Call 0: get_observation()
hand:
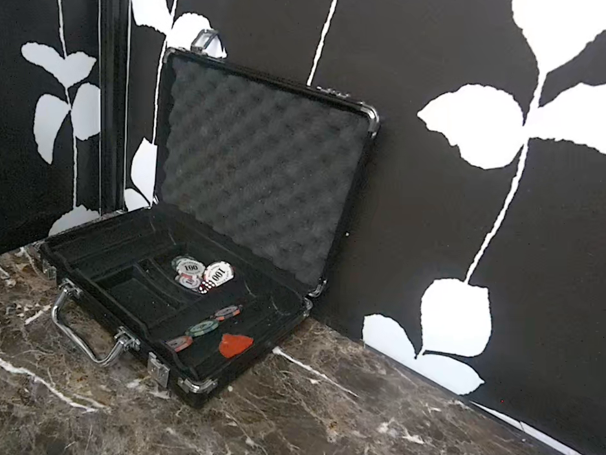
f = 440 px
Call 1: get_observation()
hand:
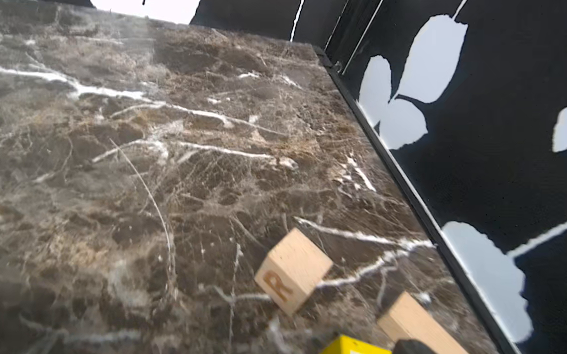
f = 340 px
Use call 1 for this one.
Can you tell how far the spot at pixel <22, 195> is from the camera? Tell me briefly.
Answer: Looks like 18.9 cm.
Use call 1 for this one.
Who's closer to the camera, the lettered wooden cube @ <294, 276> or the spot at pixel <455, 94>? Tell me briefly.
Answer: Pretty sure it's the lettered wooden cube @ <294, 276>.
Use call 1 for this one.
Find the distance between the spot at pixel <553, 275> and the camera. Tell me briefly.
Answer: The spot at pixel <553, 275> sits about 31.5 cm away.
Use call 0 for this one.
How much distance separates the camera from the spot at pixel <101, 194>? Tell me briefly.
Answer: About 70.1 cm from the camera.
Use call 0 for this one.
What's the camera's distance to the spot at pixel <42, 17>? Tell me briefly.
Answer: The camera is 51.5 cm from the spot at pixel <42, 17>.
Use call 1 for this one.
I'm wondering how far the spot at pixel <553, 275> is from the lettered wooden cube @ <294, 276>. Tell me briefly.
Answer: Estimated: 23.8 cm.
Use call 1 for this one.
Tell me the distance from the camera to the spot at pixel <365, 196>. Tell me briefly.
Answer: 31.3 cm, roughly.
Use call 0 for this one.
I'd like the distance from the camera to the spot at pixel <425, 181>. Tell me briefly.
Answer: I'd estimate 53.4 cm.
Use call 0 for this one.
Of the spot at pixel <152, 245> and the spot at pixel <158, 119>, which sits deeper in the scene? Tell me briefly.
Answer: The spot at pixel <158, 119>, I'd say.
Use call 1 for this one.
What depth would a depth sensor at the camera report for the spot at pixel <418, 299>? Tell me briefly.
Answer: The spot at pixel <418, 299> sits about 26.1 cm away.
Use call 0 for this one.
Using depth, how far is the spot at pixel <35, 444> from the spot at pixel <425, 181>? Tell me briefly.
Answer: Close to 46.0 cm.
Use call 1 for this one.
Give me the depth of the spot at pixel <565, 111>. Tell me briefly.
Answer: Close to 30.7 cm.
